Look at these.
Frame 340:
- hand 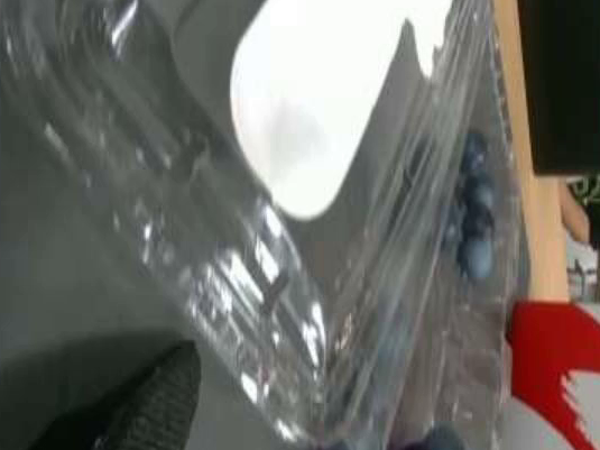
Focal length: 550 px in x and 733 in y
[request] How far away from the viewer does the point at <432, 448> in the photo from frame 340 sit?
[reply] Relative to the camera, the point at <432, 448> in the photo from frame 340 sits at a depth of 20 cm.
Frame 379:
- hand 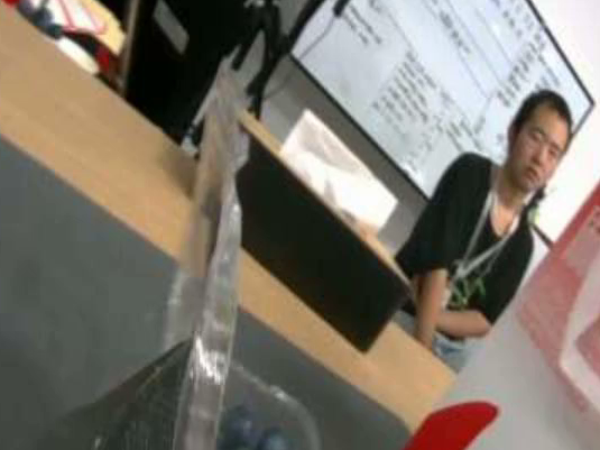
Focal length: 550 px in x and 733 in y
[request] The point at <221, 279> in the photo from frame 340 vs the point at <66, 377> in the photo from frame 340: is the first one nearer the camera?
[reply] nope
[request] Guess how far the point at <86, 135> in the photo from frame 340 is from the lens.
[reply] Relative to the camera, the point at <86, 135> in the photo from frame 340 sits at a depth of 11 cm.
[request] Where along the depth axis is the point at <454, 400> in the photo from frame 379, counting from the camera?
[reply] The range from the camera to the point at <454, 400> in the photo from frame 379 is 40 cm.
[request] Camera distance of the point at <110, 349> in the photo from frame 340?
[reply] Along the camera's viewing axis, the point at <110, 349> in the photo from frame 340 is 11 cm out.
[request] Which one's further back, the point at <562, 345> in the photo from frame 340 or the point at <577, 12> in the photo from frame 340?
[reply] Ranking the point at <562, 345> in the photo from frame 340 and the point at <577, 12> in the photo from frame 340 by depth, the farther comes out as the point at <577, 12> in the photo from frame 340.
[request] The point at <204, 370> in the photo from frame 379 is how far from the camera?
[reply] The camera sees the point at <204, 370> in the photo from frame 379 at a depth of 12 cm.
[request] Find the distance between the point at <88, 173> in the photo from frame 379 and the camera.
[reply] The estimated depth of the point at <88, 173> in the photo from frame 379 from the camera is 44 cm.
